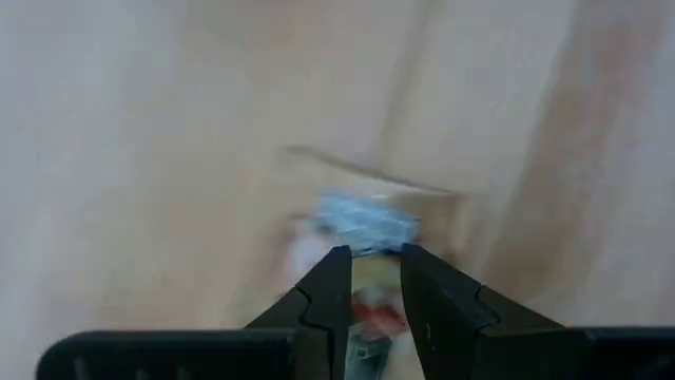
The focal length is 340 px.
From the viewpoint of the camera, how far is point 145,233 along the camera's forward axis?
0.142m

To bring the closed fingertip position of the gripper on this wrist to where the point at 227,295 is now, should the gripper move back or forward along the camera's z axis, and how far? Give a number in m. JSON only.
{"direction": "forward", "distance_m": 0.023}

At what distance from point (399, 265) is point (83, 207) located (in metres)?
0.139

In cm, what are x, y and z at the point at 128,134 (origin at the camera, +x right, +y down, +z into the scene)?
(-9.0, -2.5, 14.4)

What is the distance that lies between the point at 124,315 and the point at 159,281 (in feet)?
0.077

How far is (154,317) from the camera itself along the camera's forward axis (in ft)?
0.461

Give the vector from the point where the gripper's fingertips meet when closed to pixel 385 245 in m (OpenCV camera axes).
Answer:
(0.005, -0.002, 0.005)

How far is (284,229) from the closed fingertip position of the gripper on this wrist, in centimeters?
3.6

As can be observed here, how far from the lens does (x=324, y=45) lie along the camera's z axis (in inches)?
4.89

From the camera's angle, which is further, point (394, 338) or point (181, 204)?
point (181, 204)

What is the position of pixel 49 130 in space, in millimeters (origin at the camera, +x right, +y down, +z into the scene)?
(-133, -29, 154)

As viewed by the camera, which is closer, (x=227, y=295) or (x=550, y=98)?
(x=550, y=98)

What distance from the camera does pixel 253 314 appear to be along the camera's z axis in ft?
0.427

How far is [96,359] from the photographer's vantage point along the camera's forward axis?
36 millimetres

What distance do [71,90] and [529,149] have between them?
189mm

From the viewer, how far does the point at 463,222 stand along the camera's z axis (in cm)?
11.3

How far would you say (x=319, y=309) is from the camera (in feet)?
0.214

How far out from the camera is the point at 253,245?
5.13 inches

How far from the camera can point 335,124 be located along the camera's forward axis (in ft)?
0.404

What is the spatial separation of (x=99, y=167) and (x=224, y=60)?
0.240 ft

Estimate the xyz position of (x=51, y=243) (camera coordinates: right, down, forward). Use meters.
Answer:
(-0.131, 0.022, 0.154)

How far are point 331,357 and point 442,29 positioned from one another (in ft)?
0.349

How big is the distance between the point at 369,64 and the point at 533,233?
78 mm

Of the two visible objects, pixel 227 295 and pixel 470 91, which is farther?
pixel 227 295

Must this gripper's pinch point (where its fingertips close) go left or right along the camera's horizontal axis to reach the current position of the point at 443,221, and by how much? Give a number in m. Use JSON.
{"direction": "right", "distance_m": 0.024}
